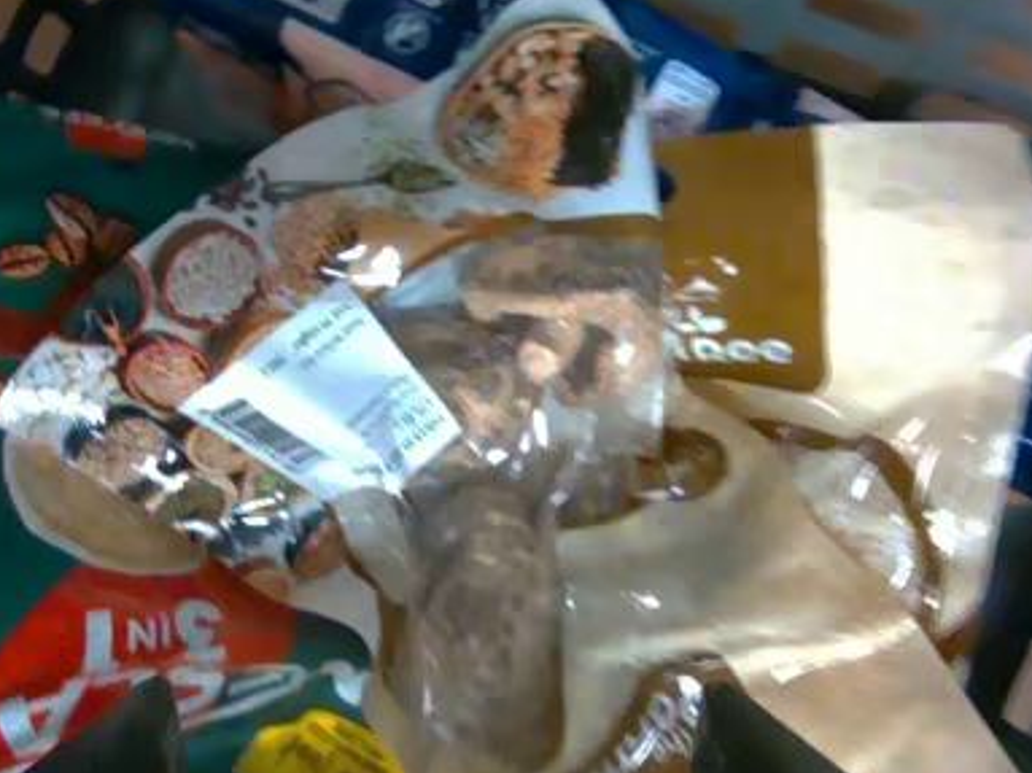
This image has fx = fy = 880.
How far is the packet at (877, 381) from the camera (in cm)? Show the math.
Actual size ≈ 7.1 cm
Opposite edges: (697, 391), (1031, 373)
Size in the image = sqrt((1031 - 697)^2 + (391 - 373)^2) = 334 px
Depth = focal length * actual size / size in the image = 880 * 7.1 / 334 = 18.7 cm
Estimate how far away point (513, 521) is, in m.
0.183
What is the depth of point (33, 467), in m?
0.173
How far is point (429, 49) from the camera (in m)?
0.210
